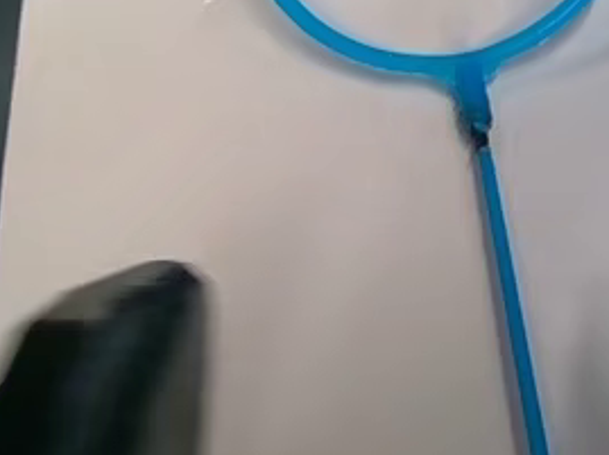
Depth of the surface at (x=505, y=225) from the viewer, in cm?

about 14.9 centimeters

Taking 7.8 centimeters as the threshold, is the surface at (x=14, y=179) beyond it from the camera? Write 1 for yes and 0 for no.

1

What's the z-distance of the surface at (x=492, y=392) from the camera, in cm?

about 13.2 centimeters

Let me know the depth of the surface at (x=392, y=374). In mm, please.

about 137 millimeters

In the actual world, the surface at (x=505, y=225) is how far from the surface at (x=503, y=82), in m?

about 0.034 meters

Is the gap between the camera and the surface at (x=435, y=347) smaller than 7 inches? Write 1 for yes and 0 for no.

1

